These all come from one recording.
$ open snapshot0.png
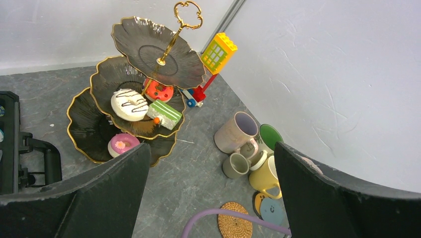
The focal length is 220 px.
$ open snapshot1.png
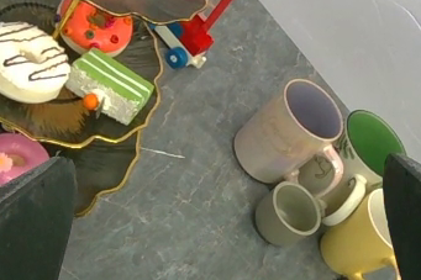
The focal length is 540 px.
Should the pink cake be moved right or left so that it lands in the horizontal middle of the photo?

right

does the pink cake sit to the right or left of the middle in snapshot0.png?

left

